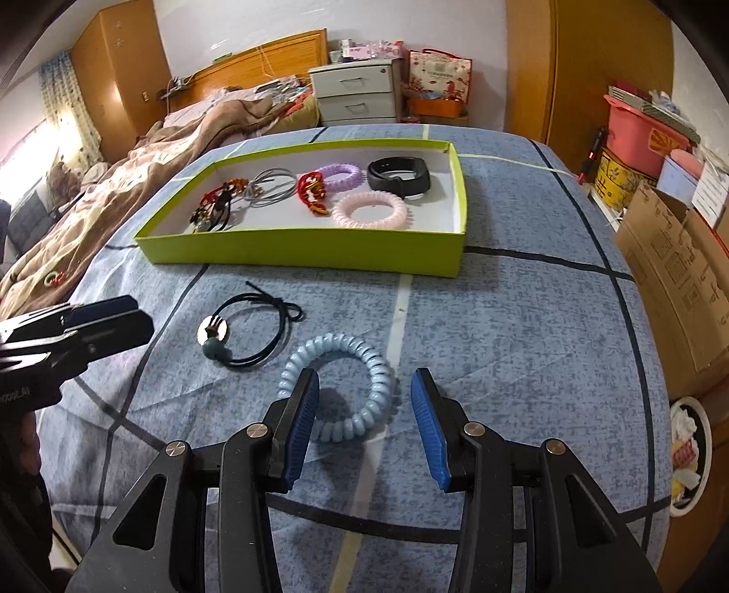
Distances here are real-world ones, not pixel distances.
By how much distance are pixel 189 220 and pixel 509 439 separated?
330mm

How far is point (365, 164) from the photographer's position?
25.6 cm

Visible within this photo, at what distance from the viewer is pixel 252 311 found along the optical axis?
16.3cm

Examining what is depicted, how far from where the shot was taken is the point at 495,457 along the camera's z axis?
0.206ft

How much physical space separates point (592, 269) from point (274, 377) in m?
0.219

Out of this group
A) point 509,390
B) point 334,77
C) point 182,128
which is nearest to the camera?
point 509,390

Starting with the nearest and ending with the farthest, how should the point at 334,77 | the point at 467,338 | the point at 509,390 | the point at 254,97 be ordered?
the point at 509,390, the point at 467,338, the point at 334,77, the point at 254,97

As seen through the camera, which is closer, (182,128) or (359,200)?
(359,200)

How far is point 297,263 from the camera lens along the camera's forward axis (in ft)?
0.580

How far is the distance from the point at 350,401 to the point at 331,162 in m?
0.237

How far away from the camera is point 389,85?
980 millimetres

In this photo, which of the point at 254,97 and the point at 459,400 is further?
the point at 254,97

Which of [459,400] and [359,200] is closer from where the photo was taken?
[459,400]

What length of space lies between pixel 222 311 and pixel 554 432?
199 millimetres

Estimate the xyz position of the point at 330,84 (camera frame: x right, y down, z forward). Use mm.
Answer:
(-151, -1044, 1009)

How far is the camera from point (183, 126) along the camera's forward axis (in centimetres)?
125.1

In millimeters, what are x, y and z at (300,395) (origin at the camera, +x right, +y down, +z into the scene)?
(-22, 32, 97)

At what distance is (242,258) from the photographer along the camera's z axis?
18.3cm

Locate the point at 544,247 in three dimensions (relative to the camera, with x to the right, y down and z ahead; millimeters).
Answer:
(129, -42, 166)

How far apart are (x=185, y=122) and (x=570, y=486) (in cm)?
212.8

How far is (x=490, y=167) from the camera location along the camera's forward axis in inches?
9.72

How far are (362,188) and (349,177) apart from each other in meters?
0.016

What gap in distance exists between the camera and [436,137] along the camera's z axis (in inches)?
11.93
